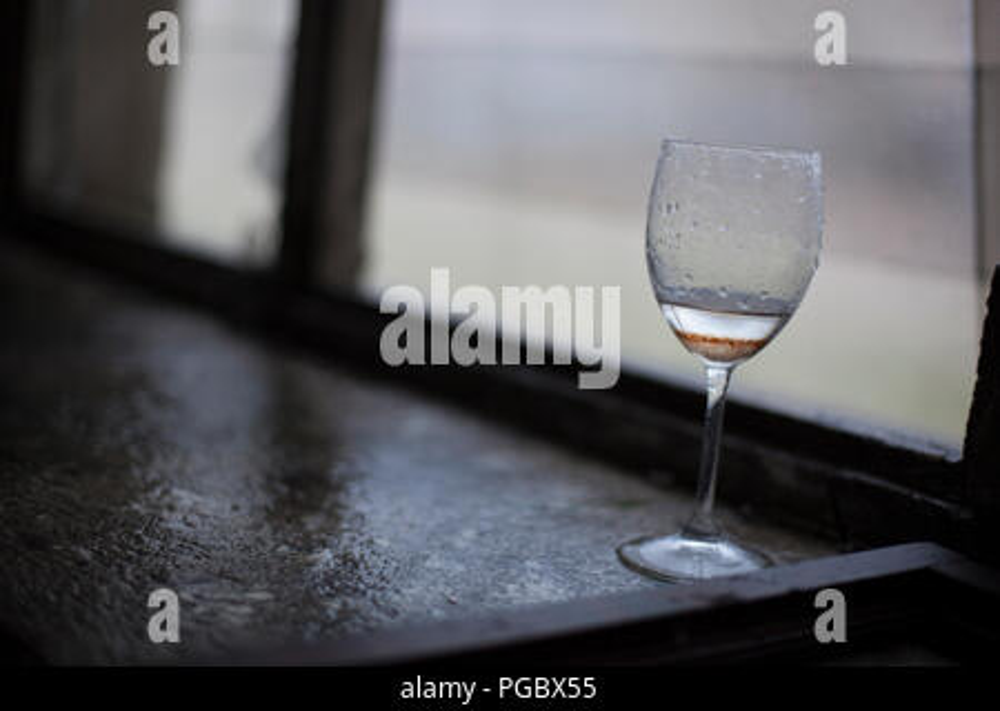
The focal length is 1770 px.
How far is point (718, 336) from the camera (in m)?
0.710
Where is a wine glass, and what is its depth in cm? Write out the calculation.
Position in the image: (725, 301)
Opposite edges: (690, 576), (743, 149)
Size in pixels = sqrt((743 - 690)^2 + (576 - 149)^2) = 430 px
Real size ≈ 16.9 cm
Depth = focal length * real size / size in pixels = 1770 * 16.9 / 430 = 69.6 cm
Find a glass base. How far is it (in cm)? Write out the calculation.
Position in the image: (690, 556)
Opposite edges: (618, 554), (770, 561)
Size in pixels = sqrt((770 - 618)^2 + (561 - 554)^2) = 152 px
Real size ≈ 6.4 cm
Depth = focal length * real size / size in pixels = 1770 * 6.4 / 152 = 74.5 cm
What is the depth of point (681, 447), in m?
0.912
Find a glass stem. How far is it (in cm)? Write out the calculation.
Position in the image: (710, 454)
Opposite edges: (701, 536), (718, 367)
Size in pixels = sqrt((718 - 701)^2 + (536 - 367)^2) = 170 px
Real size ≈ 7.1 cm
Depth = focal length * real size / size in pixels = 1770 * 7.1 / 170 = 73.9 cm
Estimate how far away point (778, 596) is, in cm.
65.2
